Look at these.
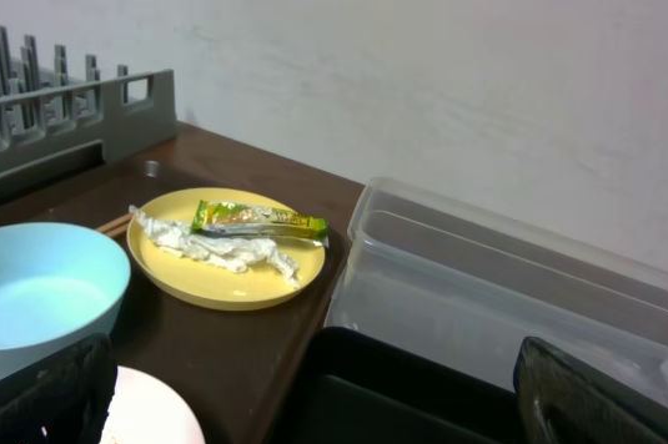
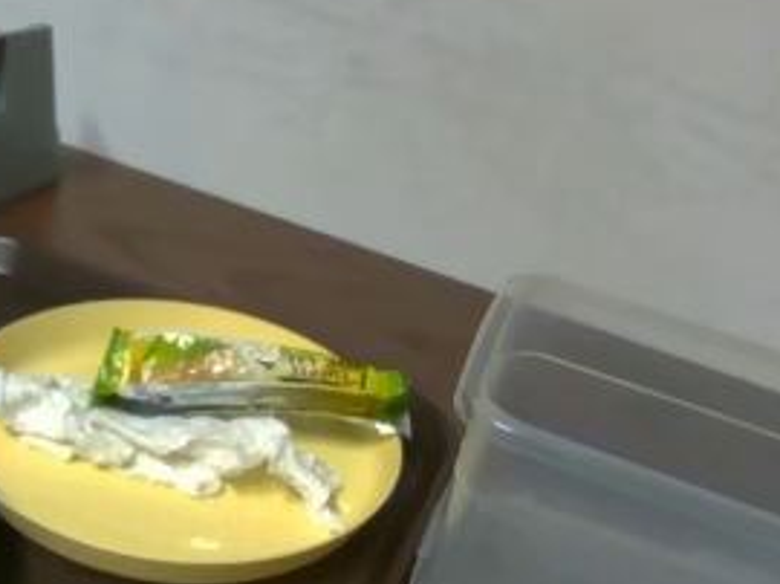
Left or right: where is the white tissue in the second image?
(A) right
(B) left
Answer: B
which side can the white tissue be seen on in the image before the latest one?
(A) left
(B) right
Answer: A
